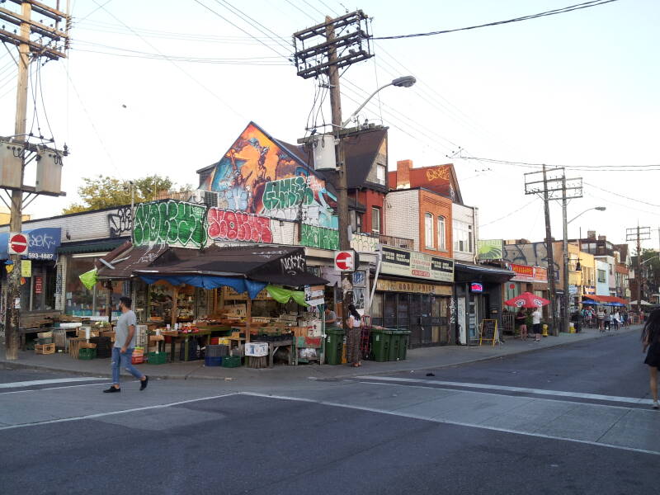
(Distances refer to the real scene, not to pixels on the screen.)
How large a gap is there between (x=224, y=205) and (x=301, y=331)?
14.1 metres

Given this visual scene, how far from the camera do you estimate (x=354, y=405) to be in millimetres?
9539

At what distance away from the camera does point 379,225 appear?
28375 millimetres

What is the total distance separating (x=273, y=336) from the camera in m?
15.4

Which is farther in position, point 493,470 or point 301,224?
point 301,224

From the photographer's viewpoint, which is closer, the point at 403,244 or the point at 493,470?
the point at 493,470

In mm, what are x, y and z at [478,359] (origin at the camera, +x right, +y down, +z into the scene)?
(5339, 4030, 19828)

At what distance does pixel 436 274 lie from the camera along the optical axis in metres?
26.0

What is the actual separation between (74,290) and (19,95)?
7.16m

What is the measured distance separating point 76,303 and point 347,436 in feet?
51.0

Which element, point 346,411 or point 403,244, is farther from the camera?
point 403,244

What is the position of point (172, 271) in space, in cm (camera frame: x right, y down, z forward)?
(-407, 63, 1425)

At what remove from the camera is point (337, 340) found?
53.9 ft

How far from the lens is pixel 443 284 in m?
27.0

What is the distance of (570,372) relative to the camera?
1502cm

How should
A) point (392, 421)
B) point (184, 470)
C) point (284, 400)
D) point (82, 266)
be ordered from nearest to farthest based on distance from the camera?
point (184, 470) → point (392, 421) → point (284, 400) → point (82, 266)

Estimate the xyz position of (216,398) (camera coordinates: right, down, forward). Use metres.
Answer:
(-2.09, 2.79, 10.13)

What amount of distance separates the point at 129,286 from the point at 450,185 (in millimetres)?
21111

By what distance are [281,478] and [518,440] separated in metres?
3.31

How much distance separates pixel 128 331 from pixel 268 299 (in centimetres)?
774

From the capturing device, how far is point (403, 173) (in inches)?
1366

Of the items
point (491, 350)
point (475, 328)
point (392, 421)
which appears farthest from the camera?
point (475, 328)

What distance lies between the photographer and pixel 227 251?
54.6 ft
